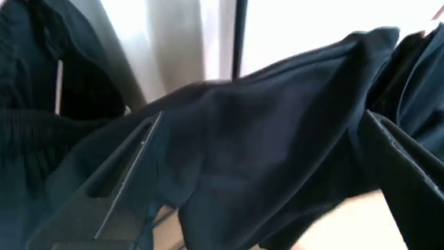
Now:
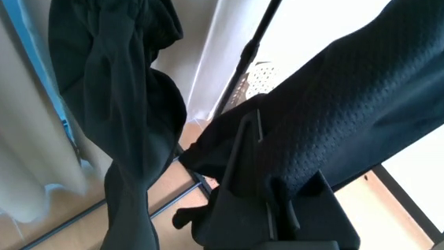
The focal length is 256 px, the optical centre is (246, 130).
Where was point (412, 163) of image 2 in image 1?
out of view
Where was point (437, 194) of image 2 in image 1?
out of view
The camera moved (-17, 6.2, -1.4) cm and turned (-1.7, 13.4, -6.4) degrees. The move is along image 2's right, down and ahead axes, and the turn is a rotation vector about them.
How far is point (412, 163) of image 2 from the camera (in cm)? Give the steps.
In image 1: out of view, so can't triangulate
Estimated depth ~ 146.6 cm
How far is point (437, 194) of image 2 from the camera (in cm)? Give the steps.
In image 1: out of view, so can't triangulate
Estimated depth ~ 143.3 cm
